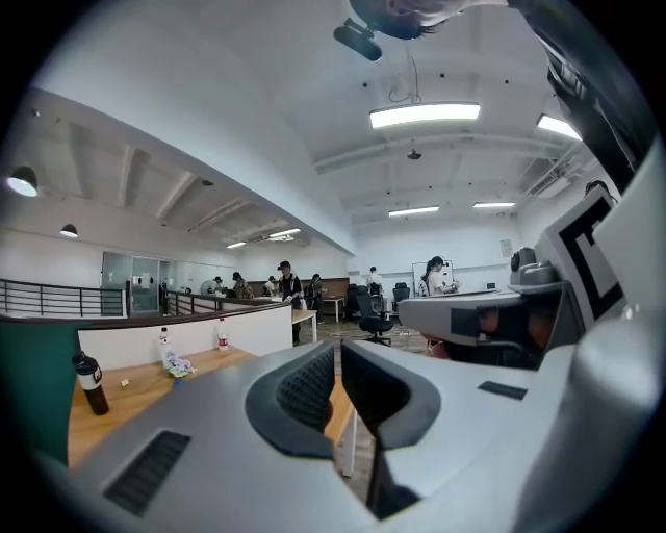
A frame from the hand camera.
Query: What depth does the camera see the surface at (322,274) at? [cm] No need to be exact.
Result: 538
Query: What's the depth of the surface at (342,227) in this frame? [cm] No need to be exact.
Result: 398
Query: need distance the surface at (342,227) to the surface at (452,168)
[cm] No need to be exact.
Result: 288
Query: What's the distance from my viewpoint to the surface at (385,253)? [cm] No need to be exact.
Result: 467
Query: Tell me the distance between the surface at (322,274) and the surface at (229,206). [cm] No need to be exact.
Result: 356
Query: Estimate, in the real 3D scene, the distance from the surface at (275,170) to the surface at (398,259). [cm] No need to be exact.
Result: 400
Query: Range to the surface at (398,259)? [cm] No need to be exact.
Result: 452
